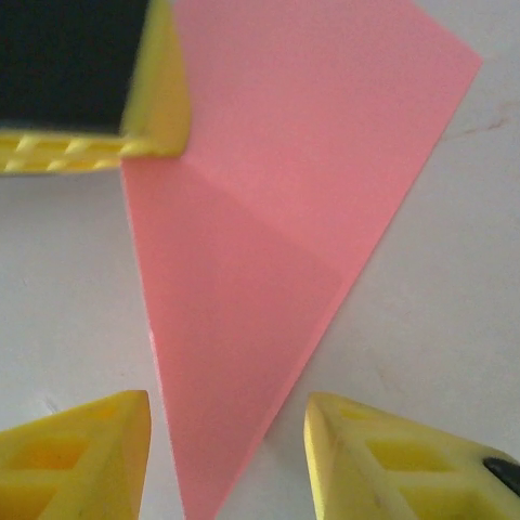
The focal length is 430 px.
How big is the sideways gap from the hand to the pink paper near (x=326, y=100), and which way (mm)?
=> Right 38 mm.
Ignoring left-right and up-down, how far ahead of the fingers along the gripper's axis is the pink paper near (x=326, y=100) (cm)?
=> Around 10.5 cm.
